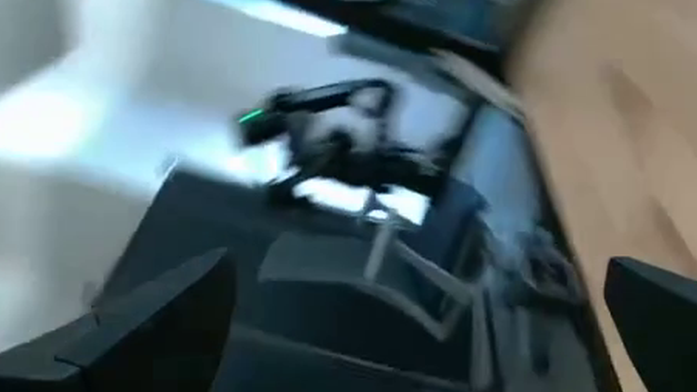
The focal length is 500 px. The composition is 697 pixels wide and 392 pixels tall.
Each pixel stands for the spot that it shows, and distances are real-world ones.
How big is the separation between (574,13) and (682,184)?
0.296 m

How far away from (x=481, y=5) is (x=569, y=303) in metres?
0.515

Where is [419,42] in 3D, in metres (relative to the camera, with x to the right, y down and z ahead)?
(0.106, -0.226, 0.728)

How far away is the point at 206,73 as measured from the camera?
3.093m

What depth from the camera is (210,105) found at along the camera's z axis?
3043 mm

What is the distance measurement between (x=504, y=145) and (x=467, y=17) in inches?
8.81

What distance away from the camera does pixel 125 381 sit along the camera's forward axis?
0.069 m

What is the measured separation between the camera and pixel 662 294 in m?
0.086

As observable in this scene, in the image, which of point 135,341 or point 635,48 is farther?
point 635,48

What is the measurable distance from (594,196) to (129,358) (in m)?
0.413

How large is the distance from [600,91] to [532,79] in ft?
0.574

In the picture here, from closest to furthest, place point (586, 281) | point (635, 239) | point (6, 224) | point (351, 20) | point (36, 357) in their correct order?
point (36, 357) < point (635, 239) < point (586, 281) < point (351, 20) < point (6, 224)

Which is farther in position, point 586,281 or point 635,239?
point 586,281

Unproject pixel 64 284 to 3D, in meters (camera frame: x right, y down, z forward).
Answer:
(-1.378, 0.432, 2.537)

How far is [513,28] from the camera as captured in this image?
717mm

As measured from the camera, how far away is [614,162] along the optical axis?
1.277 ft

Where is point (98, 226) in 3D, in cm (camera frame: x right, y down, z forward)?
(-121.2, 14.6, 252.6)

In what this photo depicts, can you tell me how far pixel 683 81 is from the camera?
332mm

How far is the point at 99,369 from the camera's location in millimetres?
63

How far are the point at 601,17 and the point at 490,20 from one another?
0.944 feet

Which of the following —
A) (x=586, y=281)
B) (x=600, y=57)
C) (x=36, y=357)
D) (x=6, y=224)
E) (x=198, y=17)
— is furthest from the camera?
(x=198, y=17)

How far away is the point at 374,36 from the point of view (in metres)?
0.726
